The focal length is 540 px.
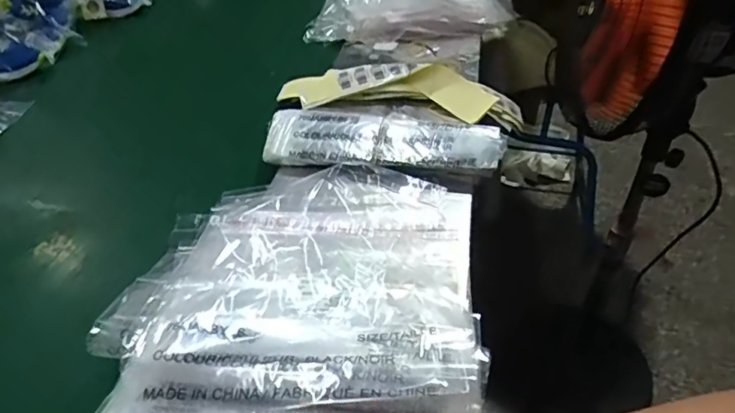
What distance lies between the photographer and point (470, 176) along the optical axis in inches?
25.66

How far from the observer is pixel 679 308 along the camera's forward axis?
1433 millimetres

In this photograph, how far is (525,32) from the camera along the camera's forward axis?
48.55 inches

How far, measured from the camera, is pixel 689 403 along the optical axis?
32.0cm

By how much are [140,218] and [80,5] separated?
43.7cm

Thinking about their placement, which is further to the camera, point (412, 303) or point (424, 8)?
point (424, 8)

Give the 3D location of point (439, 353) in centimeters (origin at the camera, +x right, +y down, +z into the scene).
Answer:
(5.6, 11.4, 42.3)

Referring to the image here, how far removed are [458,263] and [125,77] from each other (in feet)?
3.105

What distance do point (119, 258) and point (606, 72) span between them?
1.004m

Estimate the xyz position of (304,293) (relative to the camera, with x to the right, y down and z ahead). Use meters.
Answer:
(-0.054, 0.075, 0.468)

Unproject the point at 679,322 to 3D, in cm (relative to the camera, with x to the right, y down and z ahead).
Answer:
(80.3, 29.8, 139.9)

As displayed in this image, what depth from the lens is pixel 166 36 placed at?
122.2 cm

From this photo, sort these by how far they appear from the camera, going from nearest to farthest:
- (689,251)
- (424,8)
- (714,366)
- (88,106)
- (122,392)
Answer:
1. (122,392)
2. (424,8)
3. (88,106)
4. (714,366)
5. (689,251)

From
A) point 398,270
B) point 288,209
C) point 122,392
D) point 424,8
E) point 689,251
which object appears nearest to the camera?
point 122,392

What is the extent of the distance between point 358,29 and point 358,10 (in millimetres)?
43

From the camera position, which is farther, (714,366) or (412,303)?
(714,366)

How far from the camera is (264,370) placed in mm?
406

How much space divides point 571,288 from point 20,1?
1.403 meters

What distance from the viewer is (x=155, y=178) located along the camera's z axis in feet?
3.869

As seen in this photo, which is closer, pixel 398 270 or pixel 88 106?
pixel 398 270

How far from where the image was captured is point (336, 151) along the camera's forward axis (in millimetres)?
665

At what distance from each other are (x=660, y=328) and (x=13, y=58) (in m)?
1.513

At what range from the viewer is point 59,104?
1.026 m
